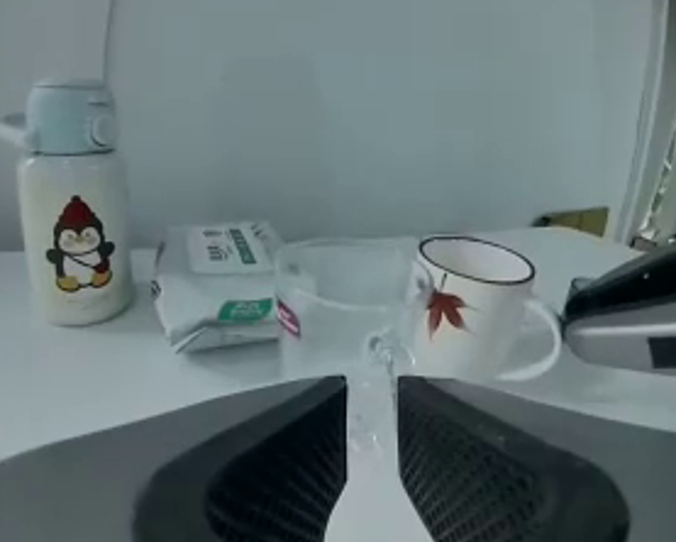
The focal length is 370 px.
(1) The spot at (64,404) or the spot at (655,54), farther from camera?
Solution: spot at (655,54)
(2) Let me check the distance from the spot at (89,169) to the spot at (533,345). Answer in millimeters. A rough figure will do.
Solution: 376
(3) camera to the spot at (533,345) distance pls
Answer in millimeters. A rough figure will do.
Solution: 300
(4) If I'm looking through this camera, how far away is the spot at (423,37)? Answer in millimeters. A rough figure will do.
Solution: 560
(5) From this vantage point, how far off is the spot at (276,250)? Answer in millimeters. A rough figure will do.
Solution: 317
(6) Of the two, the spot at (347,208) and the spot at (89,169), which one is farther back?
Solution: spot at (347,208)
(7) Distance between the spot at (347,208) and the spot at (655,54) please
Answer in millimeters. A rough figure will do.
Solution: 1601
